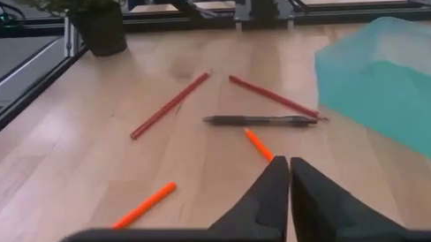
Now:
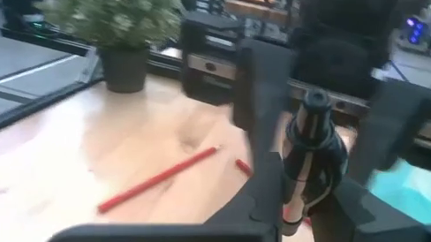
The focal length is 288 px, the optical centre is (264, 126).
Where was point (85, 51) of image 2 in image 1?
[62, 29]
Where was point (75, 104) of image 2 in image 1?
[72, 77]
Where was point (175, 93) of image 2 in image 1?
[155, 43]
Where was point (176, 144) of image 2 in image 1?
[172, 80]
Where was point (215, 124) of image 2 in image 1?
[200, 57]
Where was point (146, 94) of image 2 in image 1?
[130, 50]
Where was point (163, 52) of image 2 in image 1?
[133, 10]
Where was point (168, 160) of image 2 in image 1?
[171, 93]
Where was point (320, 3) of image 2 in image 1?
out of view
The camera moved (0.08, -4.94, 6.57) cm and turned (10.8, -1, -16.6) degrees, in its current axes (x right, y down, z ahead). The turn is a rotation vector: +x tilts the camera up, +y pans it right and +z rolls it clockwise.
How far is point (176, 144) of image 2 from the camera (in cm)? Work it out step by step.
In image 1: (172, 80)
Lens distortion: small
With the camera's turn undone = (172, 80) rotated by (-10.8, 1, 16.6) degrees = (188, 111)
Parallax in y = 111 - 144 = -33 px
Pixels from centre = 111 - 126 = -15 px
Depth = (focal length * move down - pixels from centre * move ahead) / parallax = (288 * (-4.94) - (-15) * 6.57) / (-33) = (-1422.72 - (-98.55)) / (-33) = -1324.17 / (-33) = 40.1 cm
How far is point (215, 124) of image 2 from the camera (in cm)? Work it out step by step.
In image 1: (200, 57)
Lens distortion: small
With the camera's turn undone = (200, 57) rotated by (-10.8, 1, 16.6) degrees = (221, 98)
Parallax in y = 98 - 124 = -26 px
Pixels from centre = 98 - 126 = -28 px
Depth = (focal length * move down - pixels from centre * move ahead) / parallax = (288 * (-4.94) - (-28) * 6.57) / (-26) = (-1422.72 - (-183.96)) / (-26) = -1238.76 / (-26) = 47.6 cm
